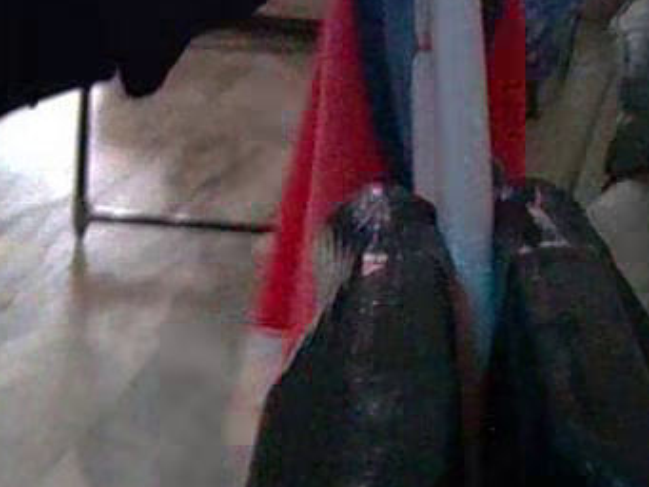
How far off is the point at (377, 78) from whoever took this picture?
Answer: 4.7 inches.
Could you estimate how far the point at (486, 198) is from the camera?
Answer: 3.2 inches.
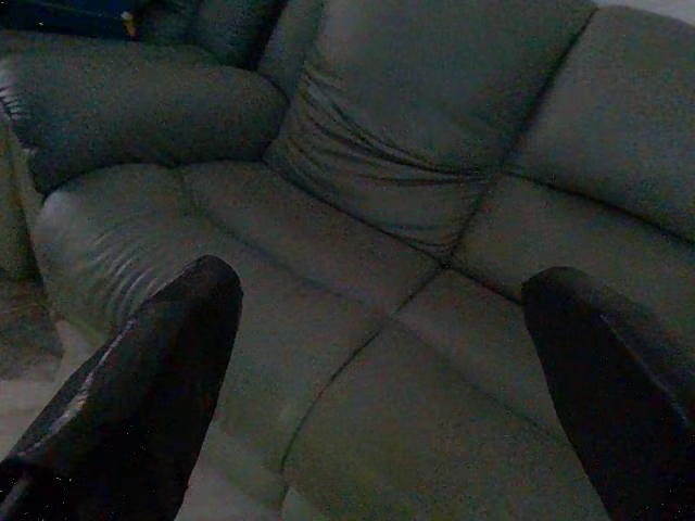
How far off is the point at (632, 502) from whoever took this picture?
Answer: 2.6 inches.
Could you estimate how far the point at (278, 252) is from the camera?
Answer: 26.9 inches.
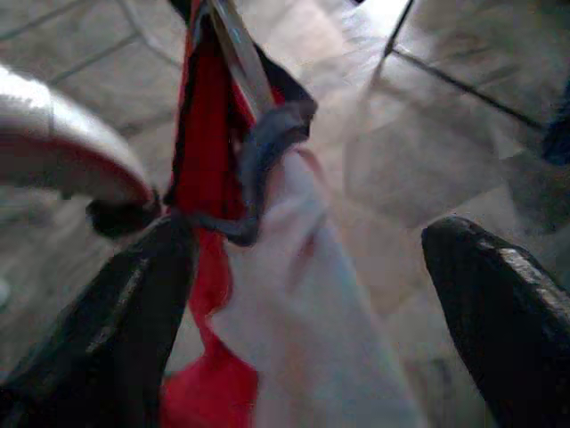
How far off is the point at (492, 349) from whoever took this picture?
Answer: 2.8 inches.
Could you estimate how far the point at (413, 134) is from the camera?
Answer: 37.5 inches.
